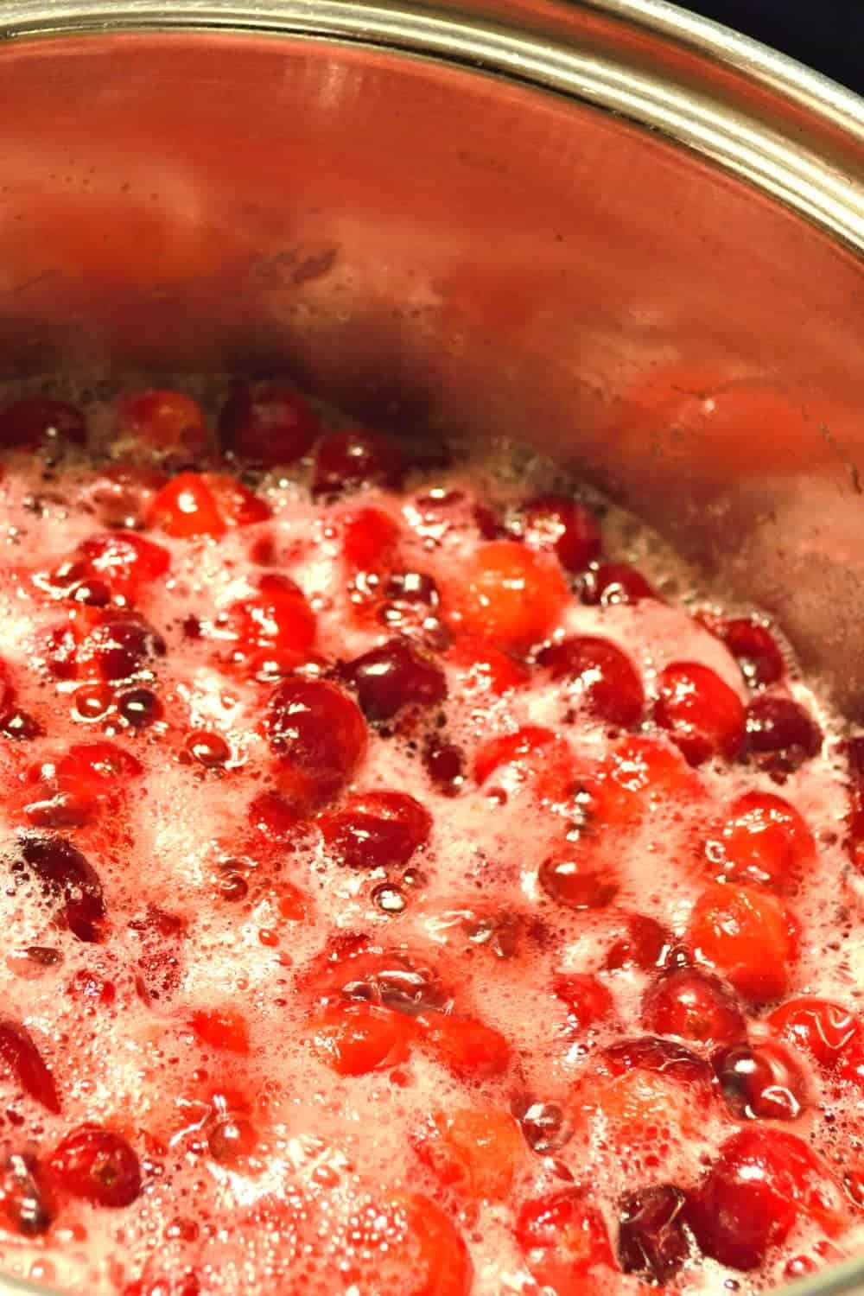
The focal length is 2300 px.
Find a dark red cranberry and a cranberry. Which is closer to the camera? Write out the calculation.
Dark red cranberry: at (315, 739), depth ≈ 30.8 cm
Cranberry: at (759, 1197), depth ≈ 26.9 cm
Depths: 26.9 < 30.8
Closer to the camera: cranberry
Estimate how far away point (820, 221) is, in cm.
30.2
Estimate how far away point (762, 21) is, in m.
0.336
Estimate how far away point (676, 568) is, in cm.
34.8
